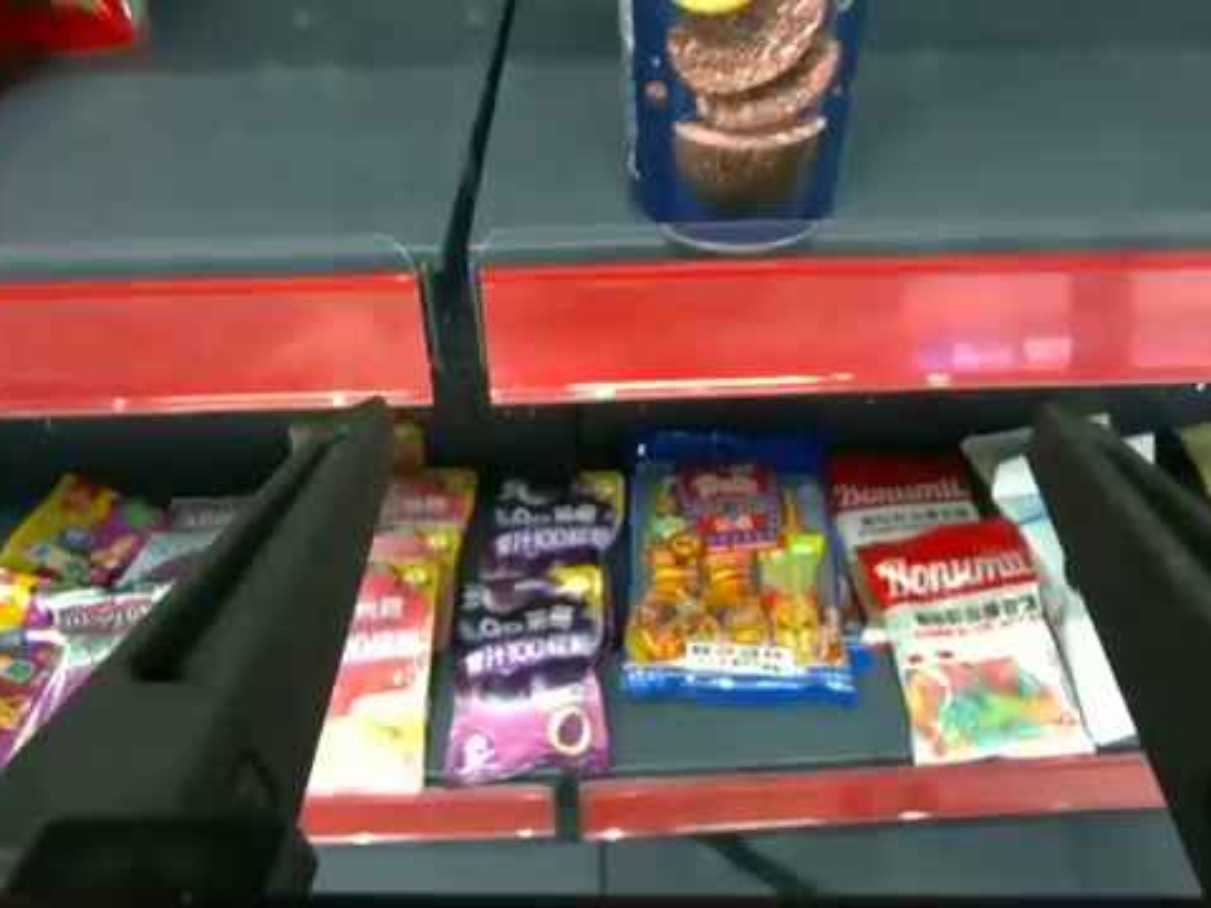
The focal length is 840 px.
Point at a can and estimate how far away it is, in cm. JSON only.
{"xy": [742, 64], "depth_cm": 20.5}
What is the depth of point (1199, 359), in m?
0.255
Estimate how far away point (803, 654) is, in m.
0.586
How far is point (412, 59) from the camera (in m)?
0.354
